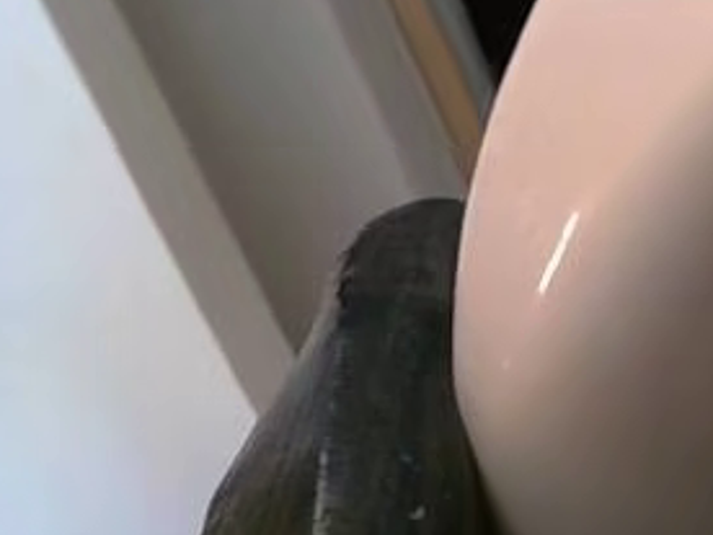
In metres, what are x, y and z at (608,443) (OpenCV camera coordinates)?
(0.014, 0.010, 0.056)

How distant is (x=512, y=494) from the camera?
0.198ft

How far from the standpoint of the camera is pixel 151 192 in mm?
1028

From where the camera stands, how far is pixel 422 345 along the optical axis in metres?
0.067

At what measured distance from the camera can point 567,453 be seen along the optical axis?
2.25 inches

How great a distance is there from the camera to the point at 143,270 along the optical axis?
1.046 m

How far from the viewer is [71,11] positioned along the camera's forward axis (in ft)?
3.296

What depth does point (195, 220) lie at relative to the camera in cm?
108.7

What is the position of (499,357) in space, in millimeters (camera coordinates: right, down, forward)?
(8, 5, 58)

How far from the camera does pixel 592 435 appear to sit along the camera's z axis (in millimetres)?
56

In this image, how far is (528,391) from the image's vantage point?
2.25 inches
